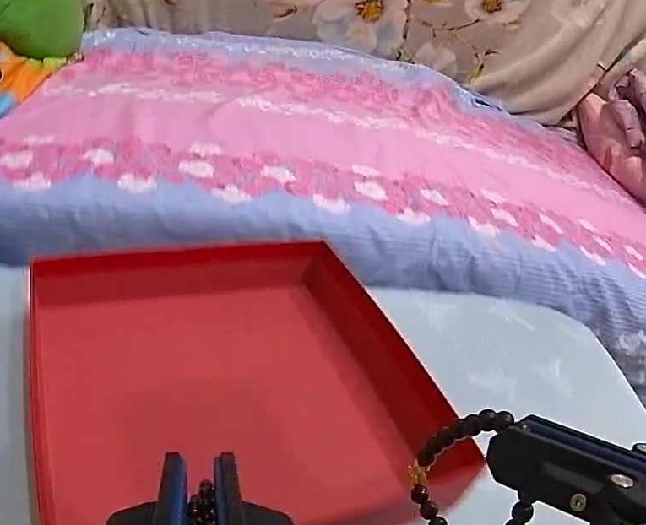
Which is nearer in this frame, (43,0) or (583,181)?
(43,0)

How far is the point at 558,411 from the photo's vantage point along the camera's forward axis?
405mm

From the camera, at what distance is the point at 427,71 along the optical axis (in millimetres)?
1146

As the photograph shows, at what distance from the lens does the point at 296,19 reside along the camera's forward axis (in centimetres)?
111.8

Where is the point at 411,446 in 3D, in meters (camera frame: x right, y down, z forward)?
(0.064, 0.120, 0.333)

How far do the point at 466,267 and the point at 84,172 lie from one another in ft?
1.326

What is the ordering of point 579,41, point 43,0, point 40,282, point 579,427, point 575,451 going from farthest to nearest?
point 579,41, point 43,0, point 579,427, point 40,282, point 575,451

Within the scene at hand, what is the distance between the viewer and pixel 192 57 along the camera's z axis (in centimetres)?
93.6

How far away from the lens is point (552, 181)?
889 mm

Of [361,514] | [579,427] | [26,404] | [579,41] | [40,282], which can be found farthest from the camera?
[579,41]

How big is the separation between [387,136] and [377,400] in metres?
0.515

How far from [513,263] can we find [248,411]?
1.199 feet

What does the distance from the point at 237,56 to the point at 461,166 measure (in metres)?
0.522

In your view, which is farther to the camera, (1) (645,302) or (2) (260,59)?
(2) (260,59)

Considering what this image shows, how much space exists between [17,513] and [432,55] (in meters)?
1.279

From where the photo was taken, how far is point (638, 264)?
2.270ft

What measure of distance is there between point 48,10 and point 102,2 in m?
0.298

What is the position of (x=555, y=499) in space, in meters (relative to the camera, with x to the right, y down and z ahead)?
(0.068, 0.061, 0.124)

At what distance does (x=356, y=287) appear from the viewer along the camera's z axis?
39.7cm

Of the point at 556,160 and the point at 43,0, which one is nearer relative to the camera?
the point at 43,0

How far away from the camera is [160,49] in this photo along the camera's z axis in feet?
3.105

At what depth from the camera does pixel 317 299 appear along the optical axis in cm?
44.5

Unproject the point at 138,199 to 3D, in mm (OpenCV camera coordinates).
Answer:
(-167, -61, 455)
